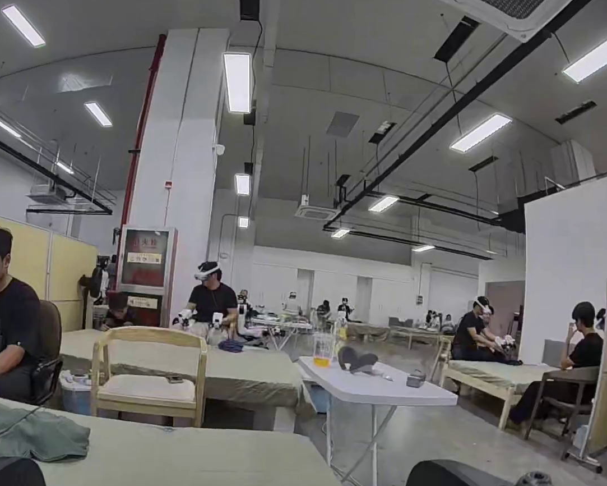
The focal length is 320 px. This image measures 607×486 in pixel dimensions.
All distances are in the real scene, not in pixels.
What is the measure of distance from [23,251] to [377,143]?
8000 millimetres

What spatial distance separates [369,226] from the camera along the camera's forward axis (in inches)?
387.87

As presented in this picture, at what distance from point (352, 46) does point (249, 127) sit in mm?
3650

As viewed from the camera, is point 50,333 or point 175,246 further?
point 175,246

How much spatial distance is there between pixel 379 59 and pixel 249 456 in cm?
615.4

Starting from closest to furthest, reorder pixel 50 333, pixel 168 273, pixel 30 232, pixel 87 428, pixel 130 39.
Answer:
pixel 87 428, pixel 50 333, pixel 30 232, pixel 168 273, pixel 130 39

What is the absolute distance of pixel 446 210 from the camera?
7.956 metres

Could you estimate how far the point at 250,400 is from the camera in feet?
5.418

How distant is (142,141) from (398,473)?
4766mm

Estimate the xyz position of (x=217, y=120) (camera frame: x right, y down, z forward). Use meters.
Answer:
(-1.215, -1.920, 4.634)

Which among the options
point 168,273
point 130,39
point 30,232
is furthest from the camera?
point 130,39

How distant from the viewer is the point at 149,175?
397.7 centimetres

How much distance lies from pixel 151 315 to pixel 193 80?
3.545 meters

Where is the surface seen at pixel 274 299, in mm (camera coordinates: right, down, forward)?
(-789, 1592, 8859)

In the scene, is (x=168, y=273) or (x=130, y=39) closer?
(x=168, y=273)

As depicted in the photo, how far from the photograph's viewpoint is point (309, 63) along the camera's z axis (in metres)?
5.388

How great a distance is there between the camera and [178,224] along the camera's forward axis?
3997 mm

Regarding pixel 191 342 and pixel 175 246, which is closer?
pixel 191 342

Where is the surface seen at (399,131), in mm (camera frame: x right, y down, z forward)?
(2372, -2719, 7403)

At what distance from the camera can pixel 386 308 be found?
9516 millimetres

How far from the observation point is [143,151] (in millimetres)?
4016

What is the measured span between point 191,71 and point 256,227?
5.322m

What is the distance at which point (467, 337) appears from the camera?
399.4cm
